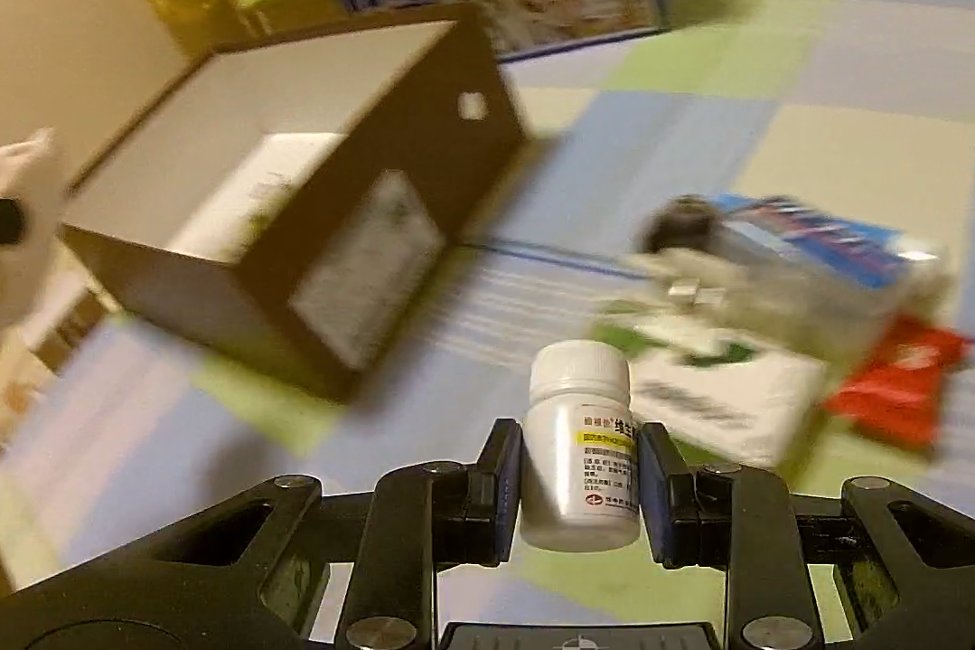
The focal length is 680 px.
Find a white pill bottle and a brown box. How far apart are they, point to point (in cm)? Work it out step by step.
White pill bottle: at (580, 445), depth ≈ 12.4 cm
Brown box: at (364, 230), depth ≈ 36.3 cm
Offset across the image ≈ 13.4 cm
Depth offset = 36.3 − 12.4 = 23.9 cm
Distance = √(offset across the image² + depth offset²) = √(13.4² + 23.9²) = 27.4 cm
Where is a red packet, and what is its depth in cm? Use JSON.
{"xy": [895, 381], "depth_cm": 26.1}
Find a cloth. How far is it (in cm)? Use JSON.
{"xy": [38, 189], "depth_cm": 22.9}
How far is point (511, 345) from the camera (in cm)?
36.7
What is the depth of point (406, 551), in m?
0.074
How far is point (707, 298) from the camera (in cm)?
29.3
